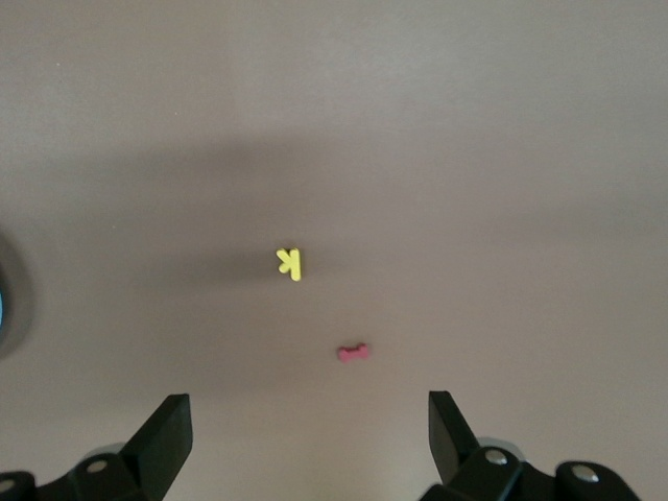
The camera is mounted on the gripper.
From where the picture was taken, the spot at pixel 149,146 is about 37.7 centimeters away.
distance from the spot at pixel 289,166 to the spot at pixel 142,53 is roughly 16.0 centimeters
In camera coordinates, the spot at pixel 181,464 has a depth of 13.7 centimeters.
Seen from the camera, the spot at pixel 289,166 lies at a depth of 39.0 centimeters.
